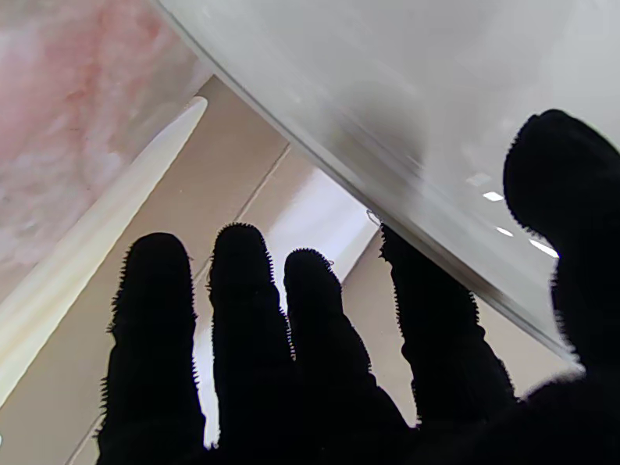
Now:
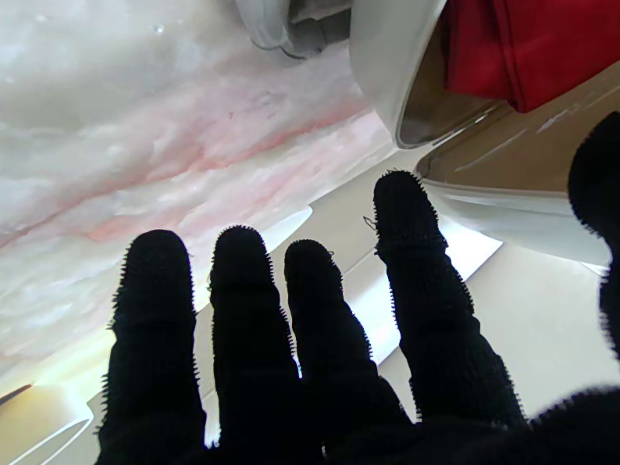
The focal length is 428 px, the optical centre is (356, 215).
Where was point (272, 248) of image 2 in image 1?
[165, 167]
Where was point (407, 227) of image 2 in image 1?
moved
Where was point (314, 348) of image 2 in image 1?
on the gripper
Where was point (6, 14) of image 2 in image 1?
out of view
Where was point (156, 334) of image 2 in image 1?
on the gripper
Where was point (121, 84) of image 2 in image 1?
out of view
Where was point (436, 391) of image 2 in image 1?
on the gripper
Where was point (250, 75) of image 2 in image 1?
out of view
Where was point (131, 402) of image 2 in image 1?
on the gripper
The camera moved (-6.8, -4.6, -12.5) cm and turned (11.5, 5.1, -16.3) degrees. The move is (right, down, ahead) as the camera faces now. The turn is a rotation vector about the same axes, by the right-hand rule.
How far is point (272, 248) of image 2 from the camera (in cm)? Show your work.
Match in image 1: (165, 167)
Lens distortion: small
Without the rotation = (165, 167) rotated by (-11.5, -5.1, 16.3) degrees = (131, 193)
Parallax in x = 131 − 272 = -141 px
Pixels from centre = 131 − 356 = -225 px
Depth = (focal length × move right − pixels from centre × move ahead) / parallax = (428 × (-6.8) − (-225) × (-12.5)) / (-141) = (-2910.4 − 2812.5) / (-141) = -5722.9 / (-141) = 40.6 cm
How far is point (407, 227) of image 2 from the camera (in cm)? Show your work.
Match in image 1: it moved, so can't triangulate
Depth by eye ≈ 12.0 cm
